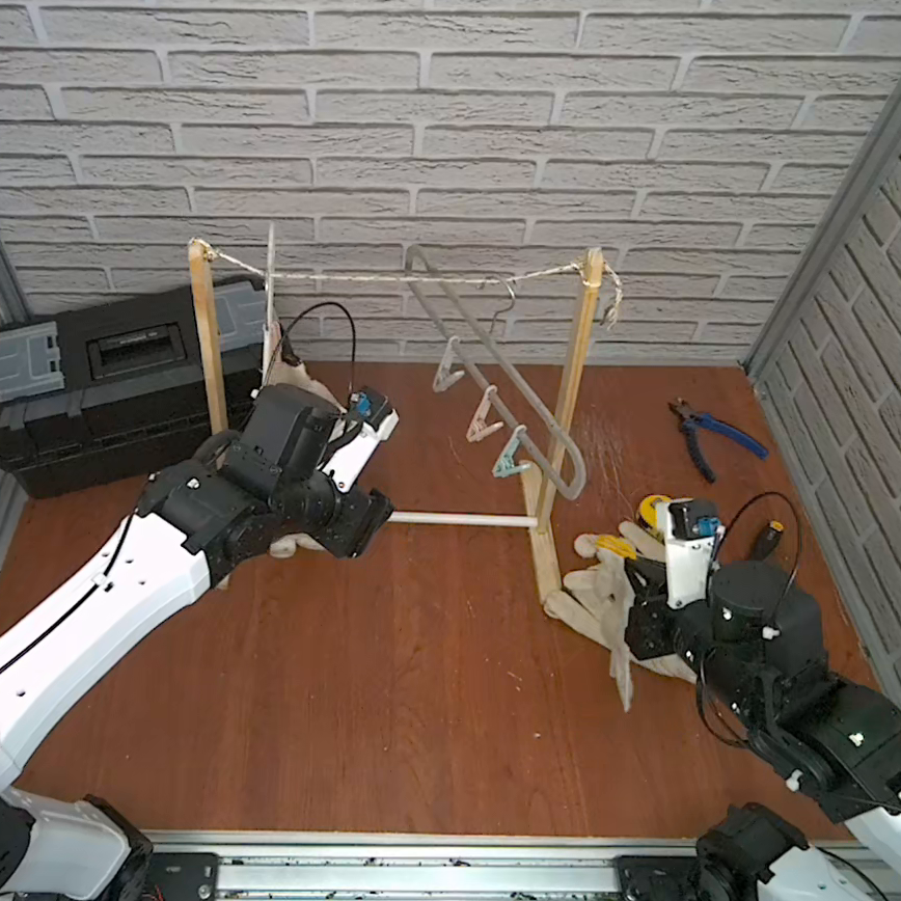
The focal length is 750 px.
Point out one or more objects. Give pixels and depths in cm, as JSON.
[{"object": "blue handled pliers", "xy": [690, 421], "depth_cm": 114.0}]
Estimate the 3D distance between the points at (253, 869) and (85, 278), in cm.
84.4
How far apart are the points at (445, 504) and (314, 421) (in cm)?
51.0
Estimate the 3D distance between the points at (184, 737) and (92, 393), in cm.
43.2
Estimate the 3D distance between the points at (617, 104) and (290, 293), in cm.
52.6
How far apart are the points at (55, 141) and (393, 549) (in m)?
0.699
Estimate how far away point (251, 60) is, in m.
0.900
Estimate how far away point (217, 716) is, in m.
0.870
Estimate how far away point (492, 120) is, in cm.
95.5
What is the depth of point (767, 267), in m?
1.131
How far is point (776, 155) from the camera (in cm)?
98.8
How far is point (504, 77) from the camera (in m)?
0.915
